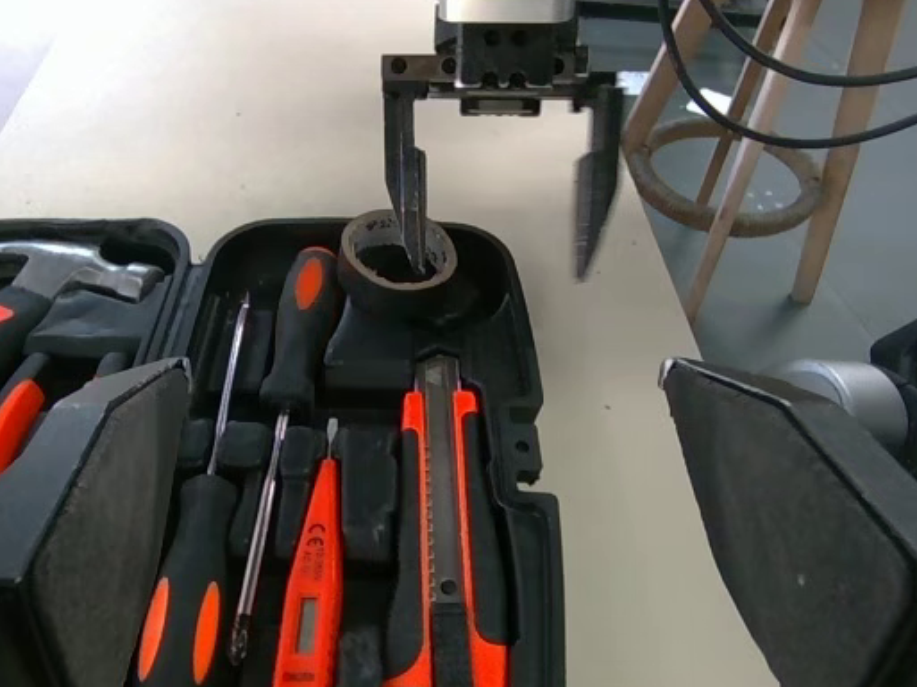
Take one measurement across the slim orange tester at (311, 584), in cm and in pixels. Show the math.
Actual size ≈ 1.7 cm
Edges: (289, 582), (342, 589)
Size in pixels = sqrt((342 - 289)^2 + (589 - 582)^2) = 53 px
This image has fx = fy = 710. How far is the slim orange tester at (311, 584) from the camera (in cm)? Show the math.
Distance from the camera = focal length * actual size / size in pixels = 710 * 1.7 / 53 = 22.8 cm
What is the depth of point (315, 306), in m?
0.295
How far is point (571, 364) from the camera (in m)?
0.291
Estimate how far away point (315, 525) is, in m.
0.233
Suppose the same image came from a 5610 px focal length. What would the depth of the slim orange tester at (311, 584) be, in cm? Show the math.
Distance from the camera = focal length * actual size / size in pixels = 5610 * 1.7 / 53 = 179.9 cm
